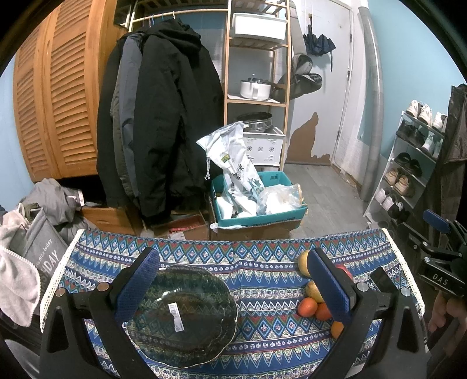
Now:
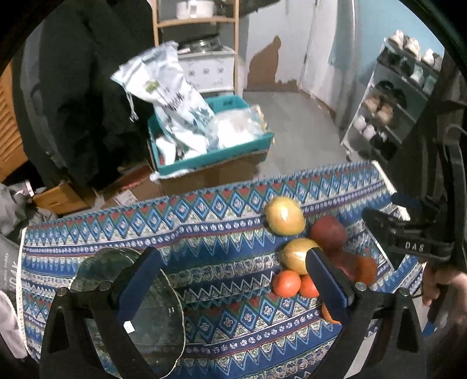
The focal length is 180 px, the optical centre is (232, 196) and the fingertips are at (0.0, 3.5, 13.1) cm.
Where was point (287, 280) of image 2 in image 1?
[307, 304]
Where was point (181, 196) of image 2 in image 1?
[241, 242]
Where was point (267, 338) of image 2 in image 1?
[289, 345]
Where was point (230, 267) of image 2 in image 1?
[270, 292]
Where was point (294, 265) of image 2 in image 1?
[313, 294]
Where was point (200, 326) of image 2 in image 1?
[244, 327]
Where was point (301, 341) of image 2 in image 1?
[313, 351]
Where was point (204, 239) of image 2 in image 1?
[255, 272]
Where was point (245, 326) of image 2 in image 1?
[275, 333]
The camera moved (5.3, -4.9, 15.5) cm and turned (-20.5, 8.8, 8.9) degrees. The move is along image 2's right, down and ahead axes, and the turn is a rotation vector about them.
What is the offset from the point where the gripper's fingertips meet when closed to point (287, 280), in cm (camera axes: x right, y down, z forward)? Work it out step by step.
Same point in image 1: (307, 304)
Lens distortion: too large to triangulate
Depth by eye ≈ 24.8 cm
Right of the camera ≈ 8.5 cm
Down from the camera ≈ 13.1 cm
From the fingertips = (right, down, depth) - fingertips = (8.5, 13.1, 24.8) - (0.0, 3.5, 13.1) = (8.5, 9.6, 11.7) cm
Between the fingers? no
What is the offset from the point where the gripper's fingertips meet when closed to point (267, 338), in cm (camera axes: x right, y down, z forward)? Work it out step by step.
Same point in image 1: (289, 345)
Lens distortion: too large to triangulate
Depth by eye ≈ 21.7 cm
Right of the camera ≈ 5.7 cm
Down from the camera ≈ 22.8 cm
From the fingertips = (right, down, depth) - fingertips = (5.7, 22.8, 21.7) - (0.0, 3.5, 13.1) = (5.7, 19.3, 8.6) cm
Between the fingers? no
